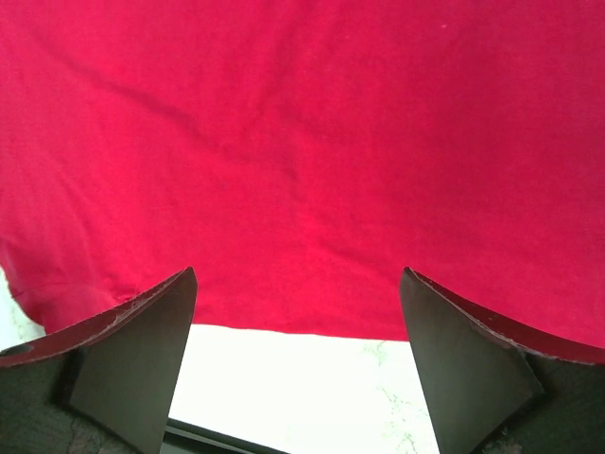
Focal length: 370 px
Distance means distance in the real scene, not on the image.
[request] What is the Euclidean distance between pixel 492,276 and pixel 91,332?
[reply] The distance is about 0.224 metres.
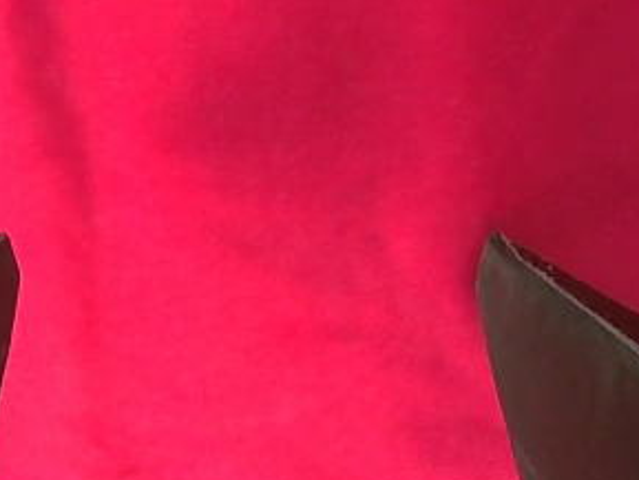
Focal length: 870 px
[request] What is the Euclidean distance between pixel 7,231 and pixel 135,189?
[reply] The distance is about 0.037 metres.
